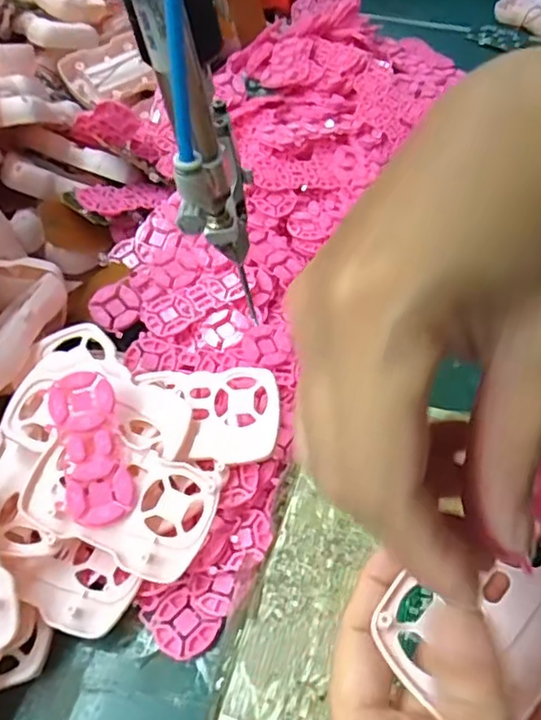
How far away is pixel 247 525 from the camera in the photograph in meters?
0.308

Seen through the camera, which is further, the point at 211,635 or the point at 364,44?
the point at 364,44

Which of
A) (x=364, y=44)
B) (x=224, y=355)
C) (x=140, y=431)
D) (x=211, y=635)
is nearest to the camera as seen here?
(x=211, y=635)

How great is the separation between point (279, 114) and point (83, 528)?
14.70 inches

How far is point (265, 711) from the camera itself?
247 mm

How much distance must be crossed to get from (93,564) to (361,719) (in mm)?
169

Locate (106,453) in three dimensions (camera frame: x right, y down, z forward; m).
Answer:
(-0.078, 0.045, 0.298)

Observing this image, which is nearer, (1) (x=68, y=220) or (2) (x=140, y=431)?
(2) (x=140, y=431)

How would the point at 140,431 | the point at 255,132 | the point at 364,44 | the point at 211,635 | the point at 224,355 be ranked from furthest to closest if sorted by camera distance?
the point at 364,44
the point at 255,132
the point at 224,355
the point at 140,431
the point at 211,635

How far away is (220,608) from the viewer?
0.290 metres

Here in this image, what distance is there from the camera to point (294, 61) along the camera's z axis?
0.526 meters

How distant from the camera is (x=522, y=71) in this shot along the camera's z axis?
14.1cm

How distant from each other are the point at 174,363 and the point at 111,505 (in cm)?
10.7

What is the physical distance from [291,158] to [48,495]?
0.985 feet

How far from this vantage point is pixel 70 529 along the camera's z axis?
0.953 ft

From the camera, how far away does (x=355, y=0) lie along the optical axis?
1.903ft

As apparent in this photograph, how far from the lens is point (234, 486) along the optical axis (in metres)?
0.314

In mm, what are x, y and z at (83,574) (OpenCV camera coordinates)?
(-88, 104, 298)

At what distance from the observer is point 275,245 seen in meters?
0.418

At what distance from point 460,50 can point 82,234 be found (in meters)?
0.487

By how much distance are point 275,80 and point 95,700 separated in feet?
1.571

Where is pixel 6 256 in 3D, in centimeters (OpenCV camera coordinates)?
(-16.4, -6.7, 39.1)
